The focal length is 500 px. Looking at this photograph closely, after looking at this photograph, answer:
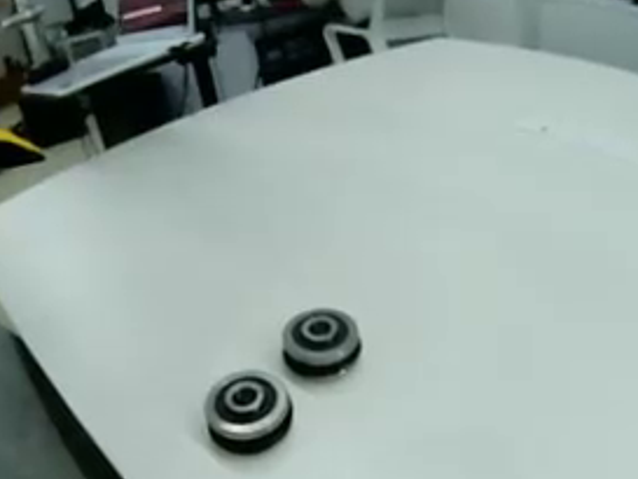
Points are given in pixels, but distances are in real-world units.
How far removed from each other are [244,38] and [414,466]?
2.21 meters

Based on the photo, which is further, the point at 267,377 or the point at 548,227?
the point at 548,227

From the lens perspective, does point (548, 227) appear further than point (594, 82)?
No

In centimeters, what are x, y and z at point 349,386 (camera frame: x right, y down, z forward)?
(1.8, 7.9, 25.8)

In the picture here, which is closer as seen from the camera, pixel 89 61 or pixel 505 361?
pixel 505 361

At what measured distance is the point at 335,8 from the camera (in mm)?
2099

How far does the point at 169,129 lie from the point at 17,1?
531.8 centimetres

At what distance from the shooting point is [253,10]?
240.3cm

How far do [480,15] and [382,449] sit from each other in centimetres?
251.1

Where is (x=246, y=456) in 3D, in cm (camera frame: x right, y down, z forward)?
(-3.3, 10.5, 22.2)

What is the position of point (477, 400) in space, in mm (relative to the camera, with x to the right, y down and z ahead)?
(86, 82, 242)

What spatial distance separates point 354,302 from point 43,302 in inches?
9.61

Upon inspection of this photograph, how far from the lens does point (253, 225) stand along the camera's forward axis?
422mm

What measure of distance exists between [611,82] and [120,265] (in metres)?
0.94

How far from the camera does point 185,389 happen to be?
26.3 centimetres

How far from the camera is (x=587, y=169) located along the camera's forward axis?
48.2cm

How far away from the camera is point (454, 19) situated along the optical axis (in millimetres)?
2313

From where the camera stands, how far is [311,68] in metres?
2.31

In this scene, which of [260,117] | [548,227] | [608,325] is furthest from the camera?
[260,117]

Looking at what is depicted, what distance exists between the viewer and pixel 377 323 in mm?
302

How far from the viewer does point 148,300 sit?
1.115 ft

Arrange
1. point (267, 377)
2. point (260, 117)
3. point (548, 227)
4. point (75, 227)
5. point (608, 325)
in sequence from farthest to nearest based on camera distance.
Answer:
point (260, 117)
point (75, 227)
point (548, 227)
point (608, 325)
point (267, 377)

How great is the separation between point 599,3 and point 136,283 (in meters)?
1.30
